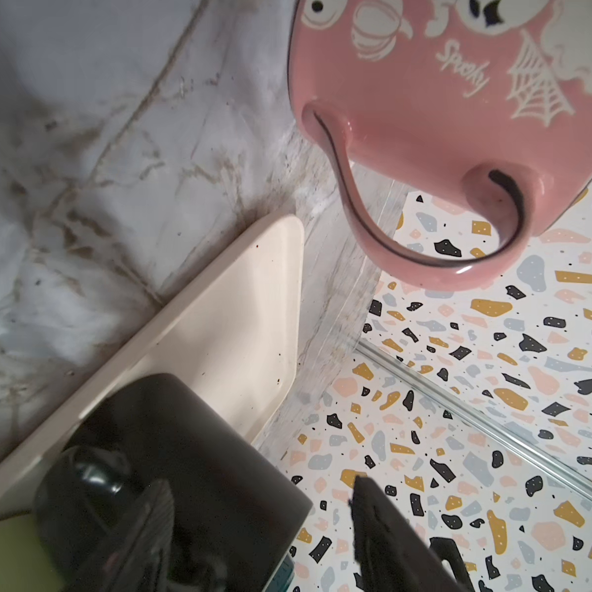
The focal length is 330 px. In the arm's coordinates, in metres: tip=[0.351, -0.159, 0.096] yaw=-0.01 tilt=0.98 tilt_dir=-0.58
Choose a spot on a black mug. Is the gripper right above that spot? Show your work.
Black mug: at (195, 462)
Spot straight below the gripper: (79, 332)
Offset right in the image ≈ -0.002 m
Offset up in the image ≈ -0.034 m
Image right, in the arm's axes = (cos(yaw), sin(yaw)) = (cos(-0.01), sin(-0.01)) = (1.000, -0.010)
Image up, in the arm's axes = (-sin(yaw), cos(yaw)) = (0.010, 1.000)
Move = offset right × image right + offset up × image up = -0.002 × (1.000, -0.010) + (-0.034) × (0.010, 1.000) = (-0.002, -0.034) m
Goal = tip + move = (0.351, -0.159) + (-0.002, -0.034) = (0.349, -0.193) m
Distance to move = √((-0.002)² + (-0.034)²) = 0.034 m
Lined up (within 0.02 m)? 0.034 ≥ 0.02, so no
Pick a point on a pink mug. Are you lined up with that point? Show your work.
Pink mug: at (462, 102)
Spot straight below the gripper: (79, 332)
Offset right in the image ≈ 0.118 m
Offset up in the image ≈ 0.058 m
Image right, in the arm's axes = (cos(yaw), sin(yaw)) = (cos(-0.01), sin(-0.01)) = (1.000, -0.010)
Image up, in the arm's axes = (-sin(yaw), cos(yaw)) = (0.010, 1.000)
Move = offset right × image right + offset up × image up = 0.118 × (1.000, -0.010) + 0.058 × (0.010, 1.000) = (0.119, 0.057) m
Goal = tip + move = (0.351, -0.159) + (0.119, 0.057) = (0.470, -0.102) m
Distance to move = √(0.119² + 0.057²) = 0.132 m
Lined up (within 0.02 m)? 0.132 ≥ 0.02, so no
